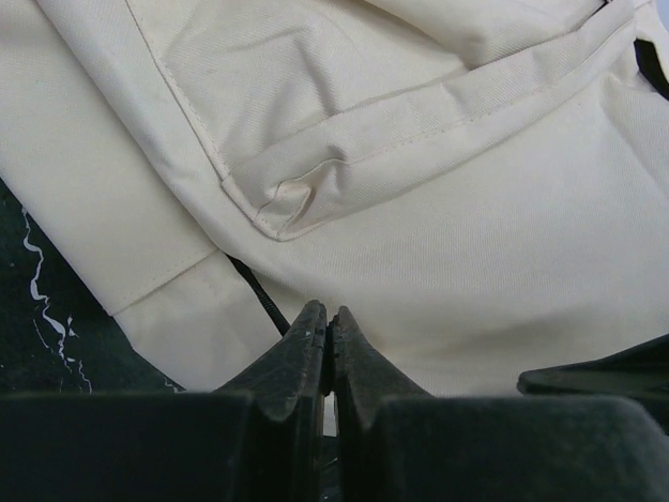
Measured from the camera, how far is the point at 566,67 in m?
0.231

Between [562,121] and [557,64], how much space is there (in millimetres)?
49

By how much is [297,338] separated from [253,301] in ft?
0.305

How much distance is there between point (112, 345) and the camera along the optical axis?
0.786ft

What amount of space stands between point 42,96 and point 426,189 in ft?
0.529

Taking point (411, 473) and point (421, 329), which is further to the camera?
point (421, 329)

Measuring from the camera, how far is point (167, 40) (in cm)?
17.7

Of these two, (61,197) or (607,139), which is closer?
(61,197)

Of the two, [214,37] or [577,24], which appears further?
[577,24]

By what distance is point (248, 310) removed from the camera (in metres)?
0.197

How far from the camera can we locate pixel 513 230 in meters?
0.234

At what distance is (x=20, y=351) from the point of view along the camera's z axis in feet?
0.726

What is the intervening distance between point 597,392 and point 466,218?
0.331 ft

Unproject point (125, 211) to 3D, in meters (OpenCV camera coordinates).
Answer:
(-0.082, -0.015, 0.181)

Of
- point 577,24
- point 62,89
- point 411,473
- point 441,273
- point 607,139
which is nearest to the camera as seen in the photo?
point 411,473

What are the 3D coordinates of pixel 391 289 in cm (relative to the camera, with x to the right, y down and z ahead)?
(2.5, 1.7, 20.8)

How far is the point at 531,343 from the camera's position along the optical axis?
0.768ft

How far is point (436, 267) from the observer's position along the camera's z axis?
21.4 centimetres

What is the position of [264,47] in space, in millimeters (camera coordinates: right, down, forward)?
(-28, -81, 184)

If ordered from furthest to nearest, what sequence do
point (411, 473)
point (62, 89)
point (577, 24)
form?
point (577, 24) → point (62, 89) → point (411, 473)

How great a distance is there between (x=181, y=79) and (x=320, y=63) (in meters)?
0.055

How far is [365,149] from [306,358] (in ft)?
0.377

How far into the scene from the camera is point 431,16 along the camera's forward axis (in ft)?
0.647
